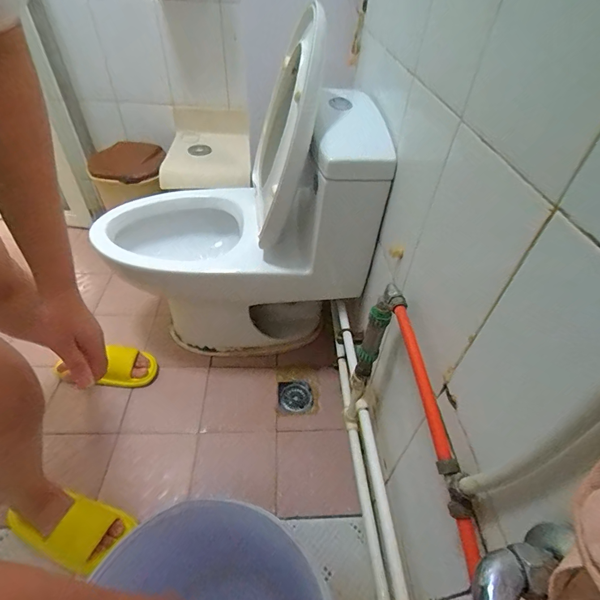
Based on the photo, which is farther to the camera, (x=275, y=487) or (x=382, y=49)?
(x=275, y=487)

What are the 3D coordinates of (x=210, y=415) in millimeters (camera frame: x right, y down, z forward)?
(-245, 316, 974)

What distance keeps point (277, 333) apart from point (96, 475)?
576 millimetres

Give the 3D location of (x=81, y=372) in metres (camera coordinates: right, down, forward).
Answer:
(-0.260, 0.086, 0.424)

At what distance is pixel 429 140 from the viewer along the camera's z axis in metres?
0.536

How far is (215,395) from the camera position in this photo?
3.316 ft

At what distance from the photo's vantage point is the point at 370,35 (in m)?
0.841

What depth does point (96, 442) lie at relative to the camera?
0.888 m

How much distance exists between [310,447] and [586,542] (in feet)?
2.531

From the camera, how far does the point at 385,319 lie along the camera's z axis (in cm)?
59.3

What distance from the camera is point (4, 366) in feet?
1.595

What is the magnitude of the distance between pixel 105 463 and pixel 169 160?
111.7cm

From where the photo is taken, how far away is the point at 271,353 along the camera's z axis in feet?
3.658

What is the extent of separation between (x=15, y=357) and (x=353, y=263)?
646 mm

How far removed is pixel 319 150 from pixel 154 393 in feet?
2.557

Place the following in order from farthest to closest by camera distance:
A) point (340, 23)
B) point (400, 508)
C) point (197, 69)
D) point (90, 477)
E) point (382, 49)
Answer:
point (197, 69)
point (340, 23)
point (90, 477)
point (382, 49)
point (400, 508)

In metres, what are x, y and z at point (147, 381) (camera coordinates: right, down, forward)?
(-0.432, 0.232, 1.012)

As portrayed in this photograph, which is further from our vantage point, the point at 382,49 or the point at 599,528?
the point at 382,49

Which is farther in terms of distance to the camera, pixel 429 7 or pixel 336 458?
pixel 336 458

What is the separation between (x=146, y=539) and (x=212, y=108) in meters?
1.393

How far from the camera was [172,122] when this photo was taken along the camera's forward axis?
1.406 meters

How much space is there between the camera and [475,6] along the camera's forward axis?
39.0 centimetres

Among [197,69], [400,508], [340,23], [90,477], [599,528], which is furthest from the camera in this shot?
[197,69]
